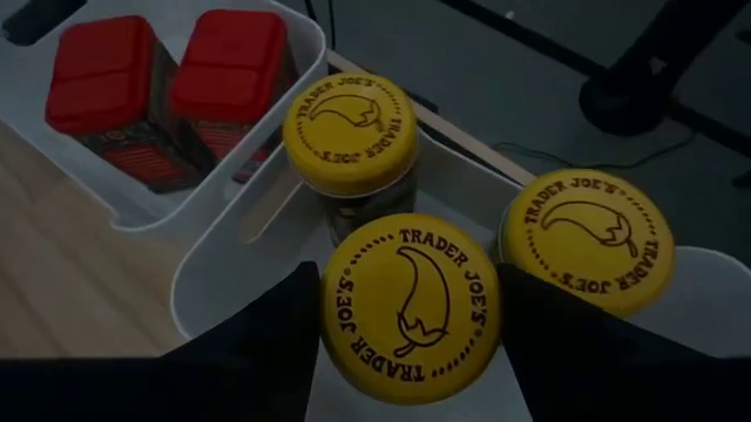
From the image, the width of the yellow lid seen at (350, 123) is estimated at 4.6 cm.
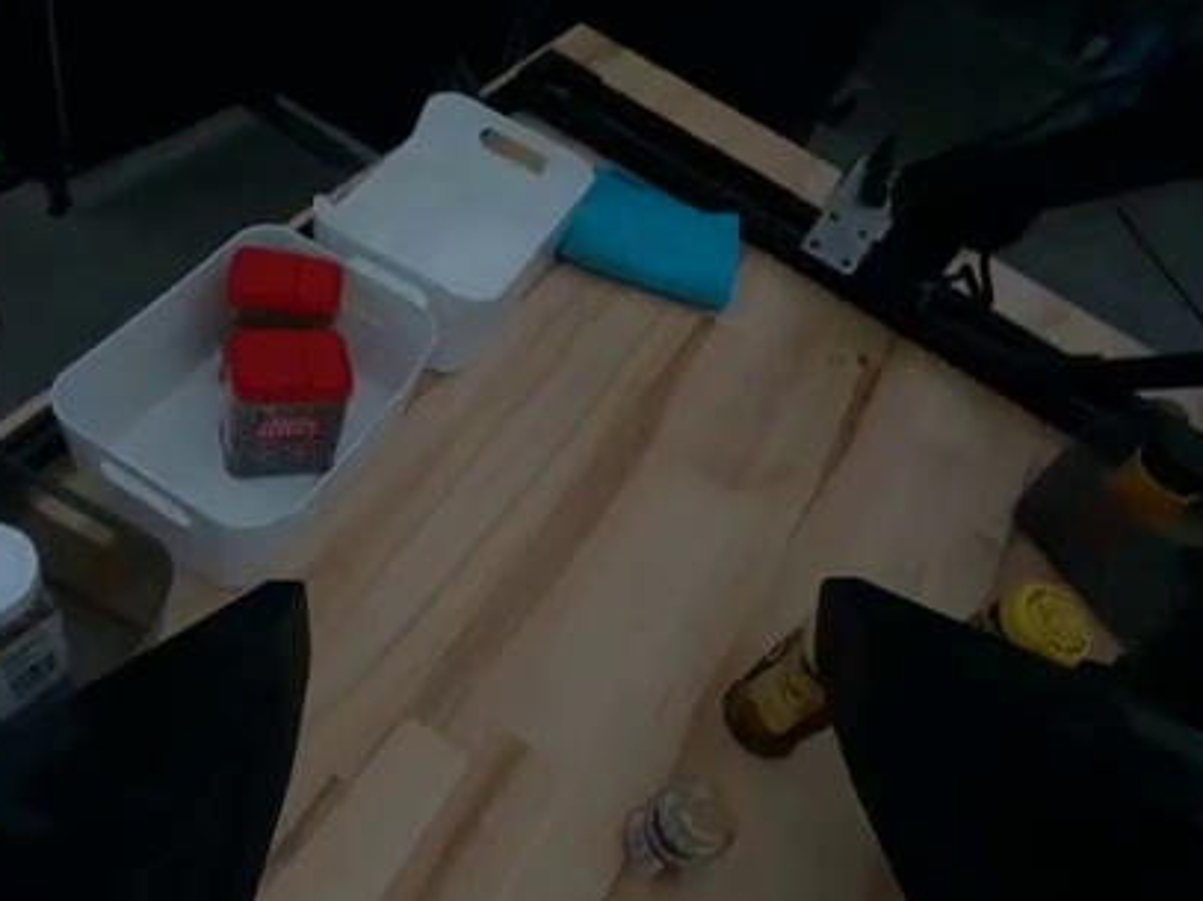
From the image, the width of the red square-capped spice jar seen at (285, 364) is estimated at 6.2 cm.
